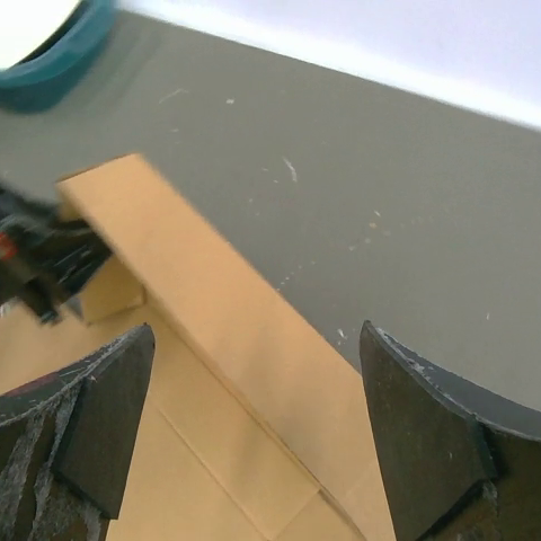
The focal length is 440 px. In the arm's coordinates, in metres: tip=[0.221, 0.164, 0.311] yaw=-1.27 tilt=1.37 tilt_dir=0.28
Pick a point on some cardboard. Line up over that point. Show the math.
Cardboard: pixel (256, 450)
Spot straight below the gripper: (243, 399)
Error right in the image ≈ 0.019 m
Error up in the image ≈ -0.004 m
Image right, in the arm's axes = (cos(yaw), sin(yaw)) = (cos(-1.27), sin(-1.27)) = (0.296, -0.955)
Image up, in the arm's axes = (-sin(yaw), cos(yaw)) = (0.955, 0.296)
Move = error right * image right + error up * image up = 0.019 * (0.296, -0.955) + (-0.004) * (0.955, 0.296) = (0.002, -0.019) m
New position = tip + move = (0.221, 0.164) + (0.002, -0.019) = (0.223, 0.145) m
Length of the move = sqrt(0.002^2 + (-0.019)^2) = 0.019 m
Lined up to begin with (within 0.02 m)? 0.019 < 0.02, so yes
